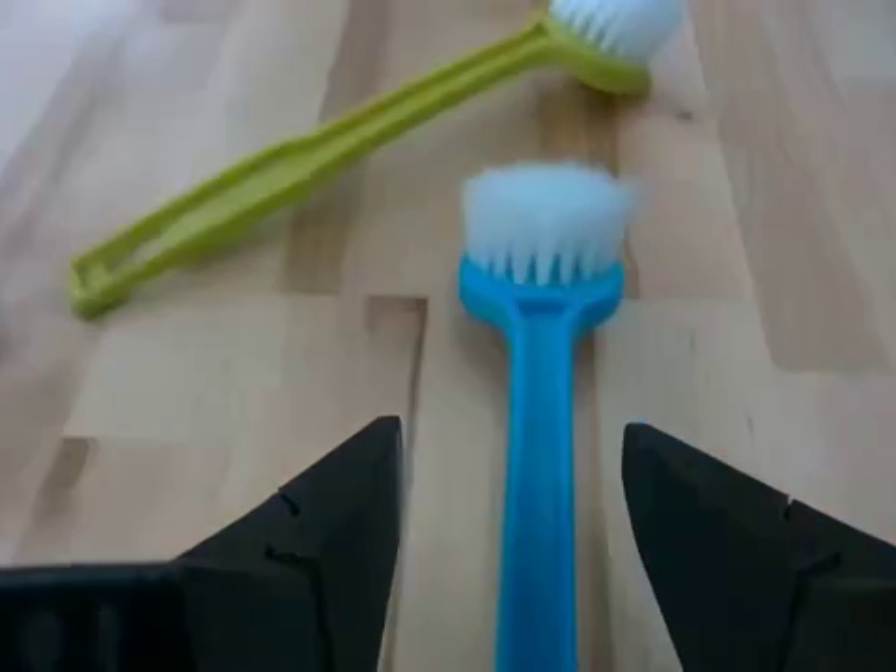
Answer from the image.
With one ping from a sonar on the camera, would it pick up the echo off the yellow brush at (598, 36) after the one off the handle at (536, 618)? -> Yes
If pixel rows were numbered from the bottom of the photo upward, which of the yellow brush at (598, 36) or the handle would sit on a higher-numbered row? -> The yellow brush
